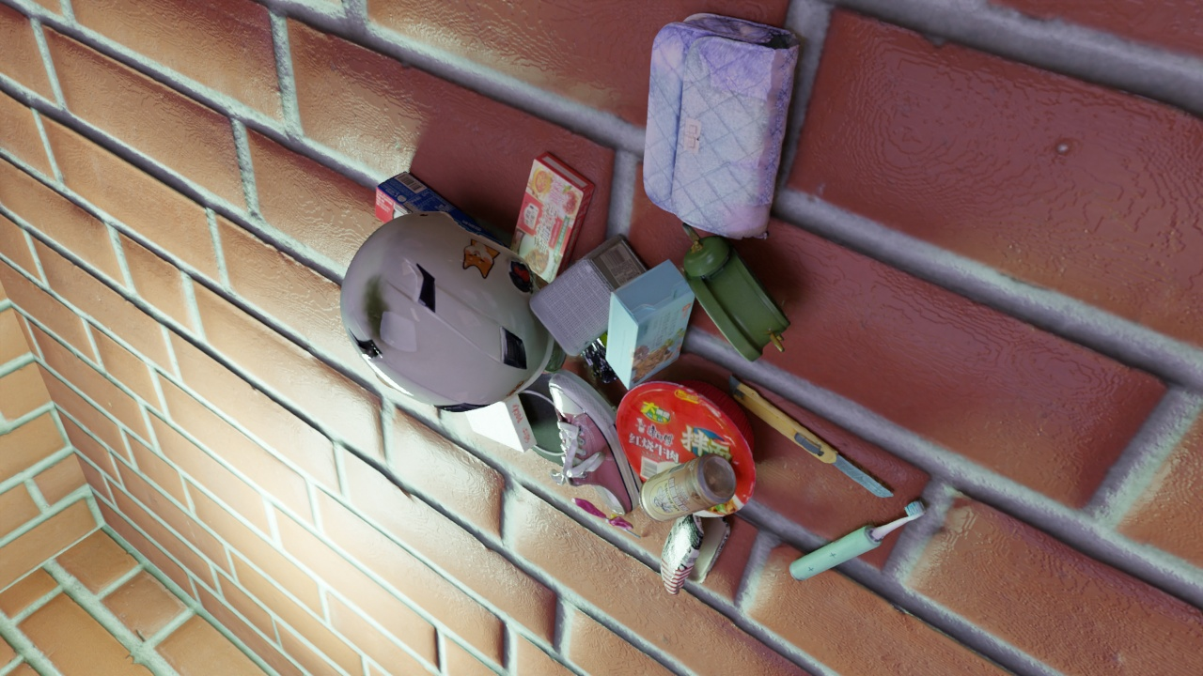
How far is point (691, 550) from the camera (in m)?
1.13
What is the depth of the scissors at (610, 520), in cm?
123.4
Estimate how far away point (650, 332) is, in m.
0.93
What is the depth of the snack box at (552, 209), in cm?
103.9
